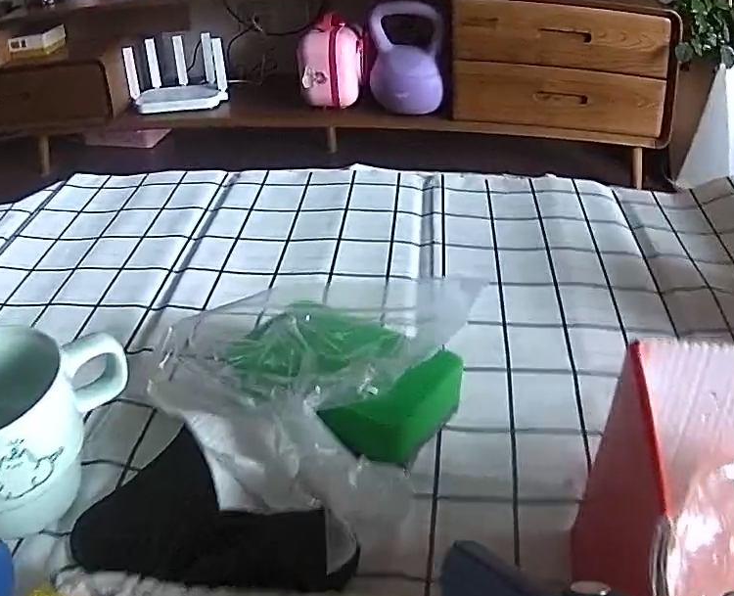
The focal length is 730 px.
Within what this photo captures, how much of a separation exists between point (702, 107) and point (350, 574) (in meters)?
1.62

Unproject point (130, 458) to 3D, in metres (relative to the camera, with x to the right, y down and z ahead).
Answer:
(-0.120, 0.081, 0.352)

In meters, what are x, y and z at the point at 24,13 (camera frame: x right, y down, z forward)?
(-0.867, -0.785, 1.684)

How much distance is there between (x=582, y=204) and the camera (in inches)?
23.04

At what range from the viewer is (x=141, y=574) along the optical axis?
0.887 ft

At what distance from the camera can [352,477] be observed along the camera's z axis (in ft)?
0.95

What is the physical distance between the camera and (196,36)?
1.82 meters

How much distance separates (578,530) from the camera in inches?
11.73

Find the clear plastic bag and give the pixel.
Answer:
[296,377]

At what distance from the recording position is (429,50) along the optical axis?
5.369ft

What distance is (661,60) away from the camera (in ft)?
4.95

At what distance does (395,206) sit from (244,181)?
142 mm

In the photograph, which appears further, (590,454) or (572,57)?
(572,57)

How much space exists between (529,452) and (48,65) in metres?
1.74

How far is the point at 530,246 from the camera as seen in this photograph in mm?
529

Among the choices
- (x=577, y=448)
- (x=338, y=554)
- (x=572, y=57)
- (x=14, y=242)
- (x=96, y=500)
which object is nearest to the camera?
(x=338, y=554)

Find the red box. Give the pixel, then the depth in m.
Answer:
(607, 491), 0.261 m

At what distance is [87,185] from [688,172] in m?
1.50

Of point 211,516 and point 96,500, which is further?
point 96,500
